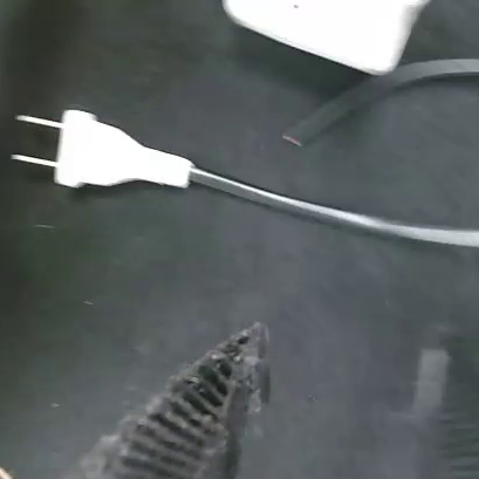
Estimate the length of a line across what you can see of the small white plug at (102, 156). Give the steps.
Physical size ≈ 2.1 cm
Opposite edges: (102, 123), (102, 185)
Apparent size = 185 − 123 = 62 px
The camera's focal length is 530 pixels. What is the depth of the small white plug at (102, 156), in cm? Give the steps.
Depth = focal length × physical size / apparent size = 530 × 2.1 / 62 = 18.0 cm
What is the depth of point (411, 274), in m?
0.200
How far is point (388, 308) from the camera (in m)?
0.204
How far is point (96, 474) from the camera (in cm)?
8.5
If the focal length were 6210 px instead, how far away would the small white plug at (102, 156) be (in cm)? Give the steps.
Depth = focal length × physical size / apparent size = 6210 × 2.1 / 62 = 210.3 cm
